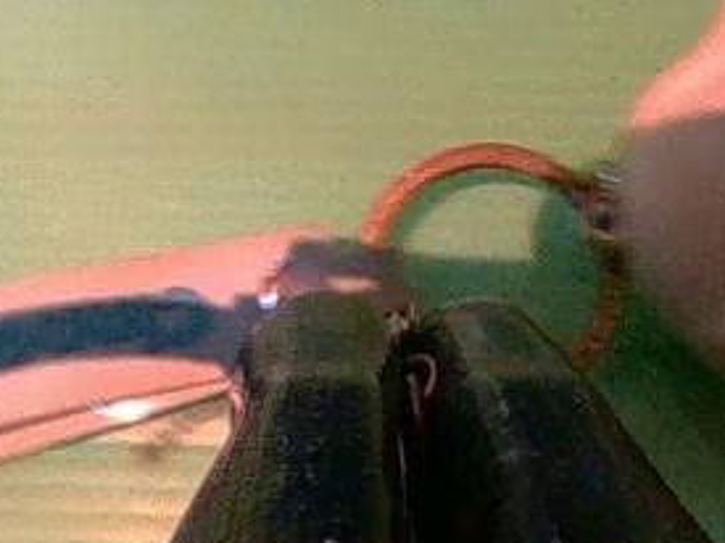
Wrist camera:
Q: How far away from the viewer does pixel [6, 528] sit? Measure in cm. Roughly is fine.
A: 11 cm
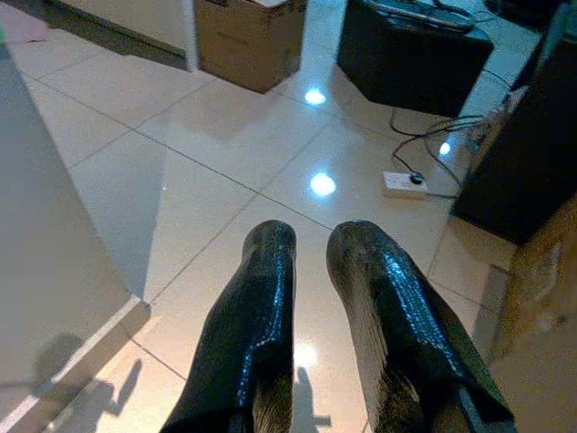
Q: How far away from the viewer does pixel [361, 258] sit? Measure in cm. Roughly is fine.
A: 8 cm
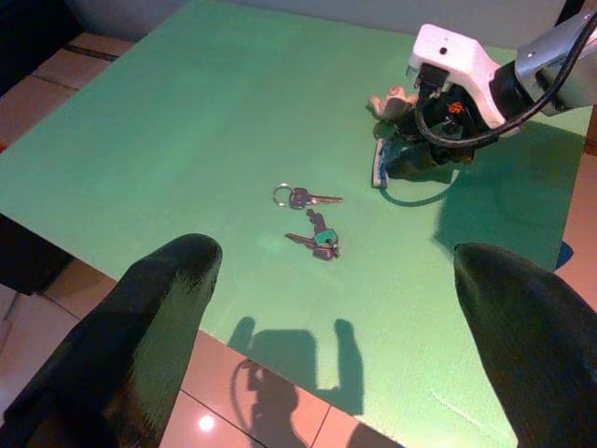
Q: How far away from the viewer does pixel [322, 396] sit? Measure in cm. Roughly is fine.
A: 27 cm
